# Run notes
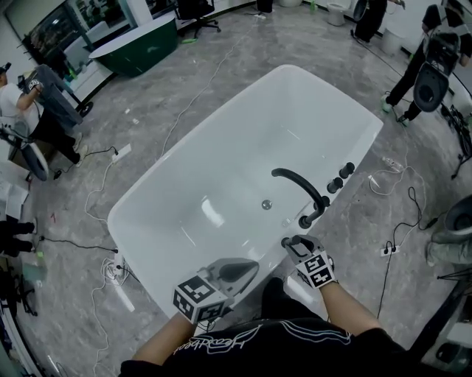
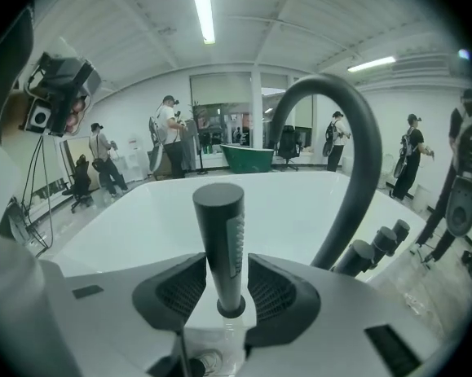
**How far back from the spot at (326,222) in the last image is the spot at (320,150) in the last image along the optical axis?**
2.44m.

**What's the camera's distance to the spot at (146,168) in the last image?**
2.92m.

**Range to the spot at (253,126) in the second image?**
3.01m.

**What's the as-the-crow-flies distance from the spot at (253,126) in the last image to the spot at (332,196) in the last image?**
2.81m.

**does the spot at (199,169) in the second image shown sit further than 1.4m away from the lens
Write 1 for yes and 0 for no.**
1

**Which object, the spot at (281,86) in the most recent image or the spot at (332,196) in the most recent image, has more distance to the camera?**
The spot at (281,86) in the most recent image.

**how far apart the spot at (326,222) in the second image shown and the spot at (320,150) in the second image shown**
3.32m.

